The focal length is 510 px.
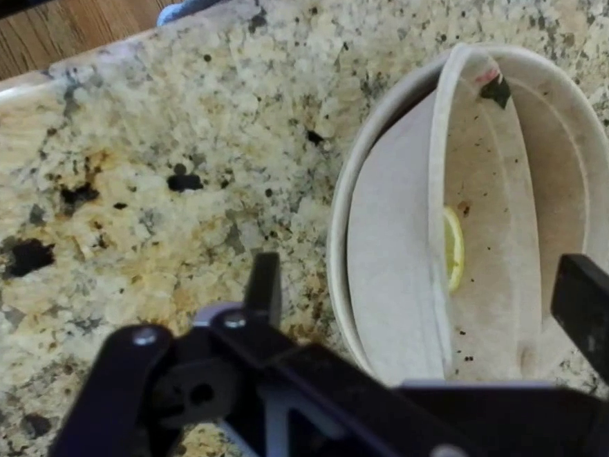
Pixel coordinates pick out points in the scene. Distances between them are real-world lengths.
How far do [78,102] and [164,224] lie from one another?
0.07 metres

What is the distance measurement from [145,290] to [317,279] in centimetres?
9.7

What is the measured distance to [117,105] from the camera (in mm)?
250

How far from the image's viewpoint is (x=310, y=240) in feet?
0.97

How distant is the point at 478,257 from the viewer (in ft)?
1.04

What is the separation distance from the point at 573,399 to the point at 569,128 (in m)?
0.23

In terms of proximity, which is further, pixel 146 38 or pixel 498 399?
pixel 146 38

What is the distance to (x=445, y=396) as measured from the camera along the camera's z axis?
0.302 ft

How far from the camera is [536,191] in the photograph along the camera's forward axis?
12.01 inches

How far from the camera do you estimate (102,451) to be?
0.260 feet

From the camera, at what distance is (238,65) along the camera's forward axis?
268mm

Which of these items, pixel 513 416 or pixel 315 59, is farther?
pixel 315 59

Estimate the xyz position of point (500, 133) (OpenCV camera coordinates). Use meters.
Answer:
(0.111, -0.054, 0.284)

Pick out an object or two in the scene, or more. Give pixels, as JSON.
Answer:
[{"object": "bowls", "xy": [395, 245]}]

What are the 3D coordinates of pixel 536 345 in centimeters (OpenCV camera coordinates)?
(14.1, 7.1, 30.3)

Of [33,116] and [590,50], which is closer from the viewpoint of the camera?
[33,116]

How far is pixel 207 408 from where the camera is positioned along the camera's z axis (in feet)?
0.38

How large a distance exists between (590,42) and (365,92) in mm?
199
